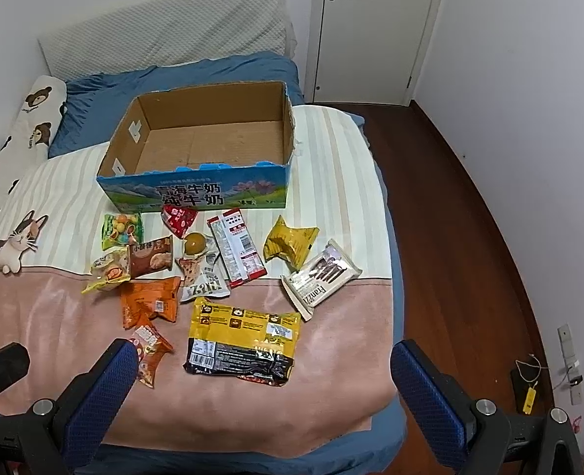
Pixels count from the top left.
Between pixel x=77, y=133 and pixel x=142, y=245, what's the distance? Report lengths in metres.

1.261m

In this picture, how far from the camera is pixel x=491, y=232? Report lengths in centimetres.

183.8cm

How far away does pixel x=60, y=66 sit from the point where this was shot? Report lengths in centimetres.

139.7cm

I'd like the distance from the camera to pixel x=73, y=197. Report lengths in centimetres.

64.4cm

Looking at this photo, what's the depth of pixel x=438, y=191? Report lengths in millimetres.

1979mm

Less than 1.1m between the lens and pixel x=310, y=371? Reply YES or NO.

YES

